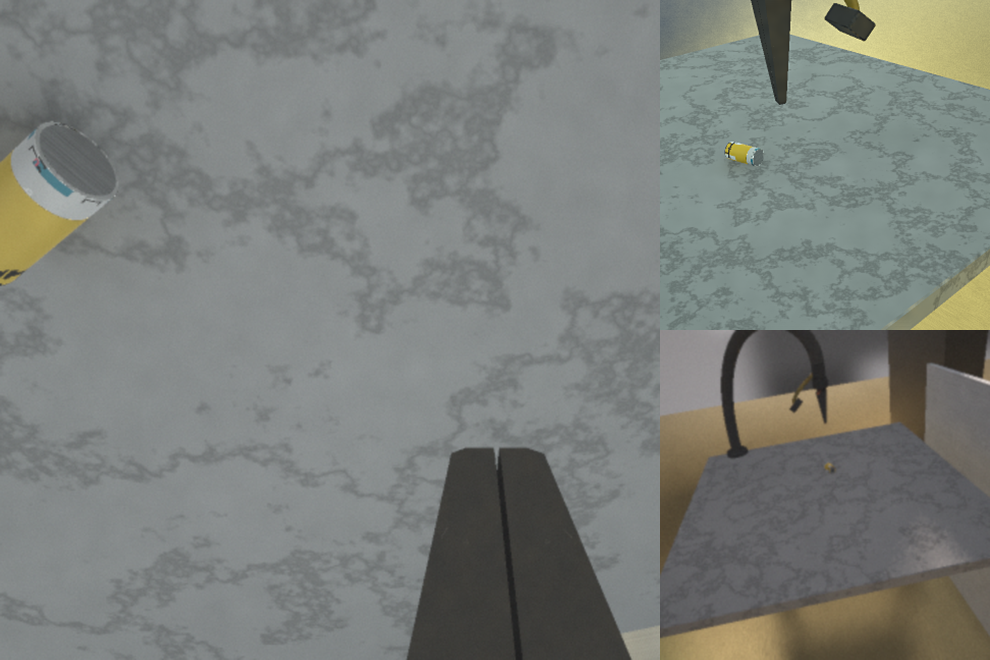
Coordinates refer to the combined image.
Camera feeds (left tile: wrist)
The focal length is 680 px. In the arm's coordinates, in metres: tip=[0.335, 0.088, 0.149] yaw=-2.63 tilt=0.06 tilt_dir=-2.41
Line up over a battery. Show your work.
Battery: at (44, 196)
Going straight down, the gripper lands at: (440, 116)
Gap right in the picture ≈ -0.111 m
Gap up in the picture ≈ -0.010 m
Picture right, in the arm's axes = (cos(yaw), sin(yaw)) = (cos(-2.63), sin(-2.63)) = (-0.872, -0.490)
Picture up, in the arm's axes = (-sin(yaw), cos(yaw)) = (0.490, -0.872)
Move = gap right * picture right + gap up * picture up = -0.111 * (-0.872, -0.490) + (-0.010) * (0.490, -0.872) = (0.092, 0.063) m
Goal = tip + move = (0.335, 0.088) + (0.092, 0.063) = (0.427, 0.151) m
Length of the move = sqrt(0.092^2 + 0.063^2) = 0.112 m
Lined up to begin with (within 0.02 m)? 0.112 >= 0.02, so no
